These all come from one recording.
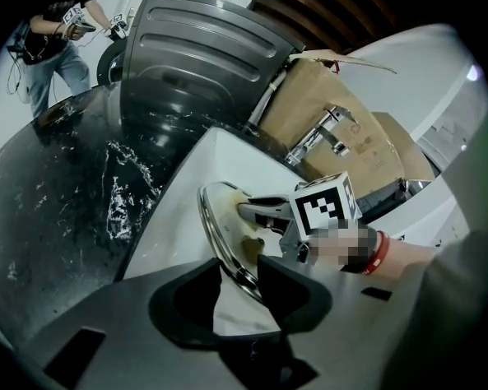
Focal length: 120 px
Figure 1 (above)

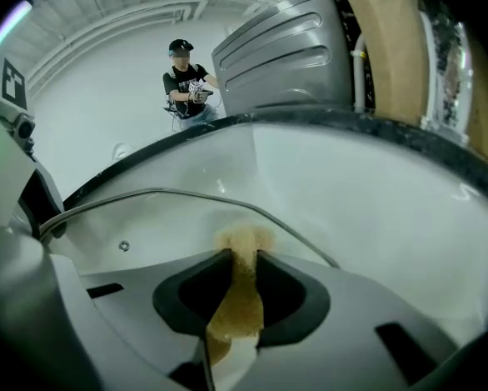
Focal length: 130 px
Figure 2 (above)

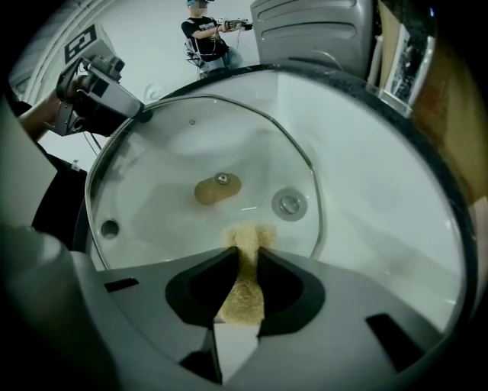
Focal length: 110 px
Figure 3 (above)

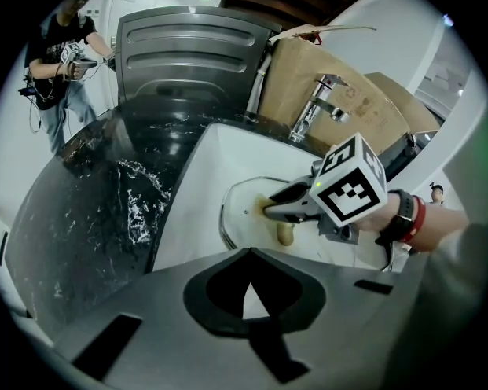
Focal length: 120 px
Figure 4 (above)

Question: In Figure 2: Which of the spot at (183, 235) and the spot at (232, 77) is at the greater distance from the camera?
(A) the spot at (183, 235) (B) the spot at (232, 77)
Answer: B

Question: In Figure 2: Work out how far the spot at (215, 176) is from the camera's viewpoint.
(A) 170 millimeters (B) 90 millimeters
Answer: A

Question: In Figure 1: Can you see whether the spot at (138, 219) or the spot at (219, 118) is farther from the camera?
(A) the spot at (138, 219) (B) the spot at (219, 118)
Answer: B

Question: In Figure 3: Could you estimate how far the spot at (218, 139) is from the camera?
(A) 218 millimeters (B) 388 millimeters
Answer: A

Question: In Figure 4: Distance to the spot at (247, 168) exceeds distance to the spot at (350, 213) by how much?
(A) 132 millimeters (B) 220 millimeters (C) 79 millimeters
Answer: B

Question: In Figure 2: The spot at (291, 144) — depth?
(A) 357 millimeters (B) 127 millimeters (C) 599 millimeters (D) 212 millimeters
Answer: B

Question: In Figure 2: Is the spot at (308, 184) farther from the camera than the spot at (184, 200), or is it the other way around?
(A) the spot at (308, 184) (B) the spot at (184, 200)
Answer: B

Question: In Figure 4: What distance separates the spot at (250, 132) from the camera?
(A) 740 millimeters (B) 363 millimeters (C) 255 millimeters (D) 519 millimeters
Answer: C

